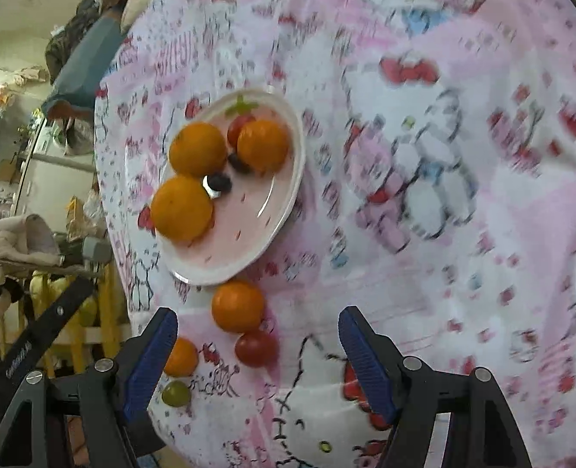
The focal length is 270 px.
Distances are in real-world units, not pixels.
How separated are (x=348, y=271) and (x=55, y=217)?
2.60 m

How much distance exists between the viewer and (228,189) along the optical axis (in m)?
0.26

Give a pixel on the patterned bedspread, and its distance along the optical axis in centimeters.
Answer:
(463,222), 13.5 centimeters

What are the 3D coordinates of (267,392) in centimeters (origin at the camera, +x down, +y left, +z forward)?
(12.7, 1.3, 18.6)

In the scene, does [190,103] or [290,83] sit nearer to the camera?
[290,83]

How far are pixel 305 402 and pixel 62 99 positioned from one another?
61.9 centimetres

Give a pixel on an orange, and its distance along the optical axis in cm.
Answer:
(238,307), 18.9 cm

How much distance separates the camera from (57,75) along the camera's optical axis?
52.3cm

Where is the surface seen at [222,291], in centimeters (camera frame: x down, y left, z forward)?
(4.4, 5.0, 19.8)

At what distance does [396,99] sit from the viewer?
0.15 m

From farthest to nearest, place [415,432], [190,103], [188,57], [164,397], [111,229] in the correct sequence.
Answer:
1. [111,229]
2. [188,57]
3. [190,103]
4. [164,397]
5. [415,432]

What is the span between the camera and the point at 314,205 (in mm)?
196

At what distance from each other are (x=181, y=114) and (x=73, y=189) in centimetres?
250.3

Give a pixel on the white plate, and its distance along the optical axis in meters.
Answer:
(281, 214), 0.183 meters

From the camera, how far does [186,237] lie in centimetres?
24.0

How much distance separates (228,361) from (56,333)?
15.2cm

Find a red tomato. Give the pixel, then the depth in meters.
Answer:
(256,348), 0.185 meters

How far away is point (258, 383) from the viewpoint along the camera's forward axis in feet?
0.64

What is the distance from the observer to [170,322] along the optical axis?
97mm

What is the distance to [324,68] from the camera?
204 millimetres
